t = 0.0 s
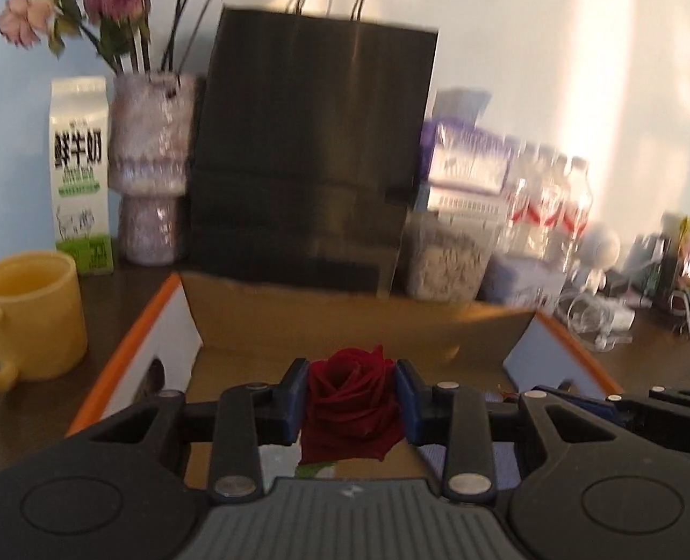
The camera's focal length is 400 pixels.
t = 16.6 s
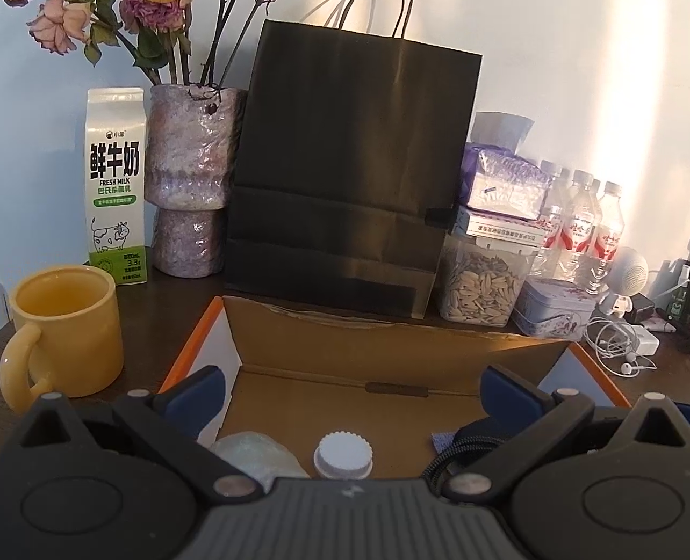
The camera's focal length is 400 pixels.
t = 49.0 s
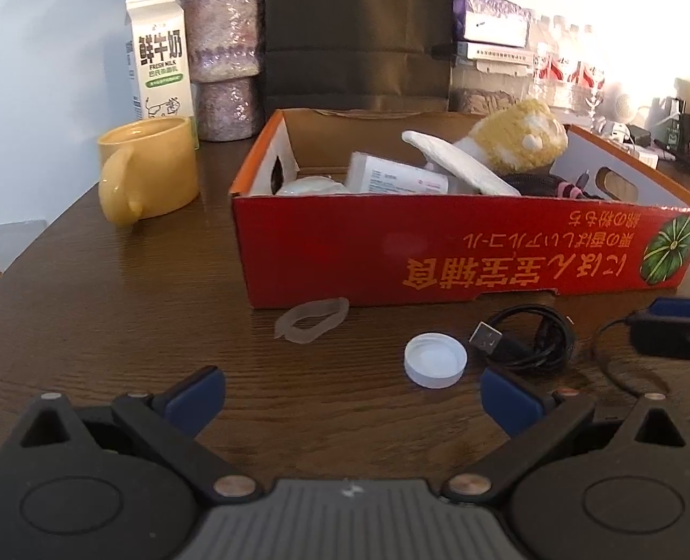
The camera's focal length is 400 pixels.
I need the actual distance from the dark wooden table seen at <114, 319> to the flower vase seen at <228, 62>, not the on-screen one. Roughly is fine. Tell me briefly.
About 40cm, straight-line.

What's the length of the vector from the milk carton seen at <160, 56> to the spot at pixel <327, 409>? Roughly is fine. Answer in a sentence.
I get 48cm.

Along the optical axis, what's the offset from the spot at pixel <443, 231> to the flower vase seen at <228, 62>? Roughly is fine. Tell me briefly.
Around 27cm deeper.

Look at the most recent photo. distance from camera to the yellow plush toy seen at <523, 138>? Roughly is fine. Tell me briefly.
26cm, roughly.

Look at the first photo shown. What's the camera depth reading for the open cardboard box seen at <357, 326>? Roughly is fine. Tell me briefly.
34cm, roughly.

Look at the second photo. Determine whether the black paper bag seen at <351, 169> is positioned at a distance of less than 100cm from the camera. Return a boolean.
True

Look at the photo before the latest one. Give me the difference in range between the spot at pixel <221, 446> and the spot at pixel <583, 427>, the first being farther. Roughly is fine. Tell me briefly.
by 12cm

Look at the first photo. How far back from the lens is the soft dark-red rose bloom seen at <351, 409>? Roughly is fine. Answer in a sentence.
The depth is 13cm.

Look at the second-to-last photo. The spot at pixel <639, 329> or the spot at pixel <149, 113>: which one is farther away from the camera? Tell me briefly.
Looks like the spot at pixel <639, 329>.

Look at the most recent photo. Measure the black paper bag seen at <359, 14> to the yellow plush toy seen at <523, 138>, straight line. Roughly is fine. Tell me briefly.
Close to 34cm.

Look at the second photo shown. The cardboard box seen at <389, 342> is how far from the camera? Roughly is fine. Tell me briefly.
About 33cm.

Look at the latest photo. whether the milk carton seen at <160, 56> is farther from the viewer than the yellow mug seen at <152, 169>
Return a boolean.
True

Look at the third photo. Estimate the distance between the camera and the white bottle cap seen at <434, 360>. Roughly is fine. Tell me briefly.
Estimated at 18cm.

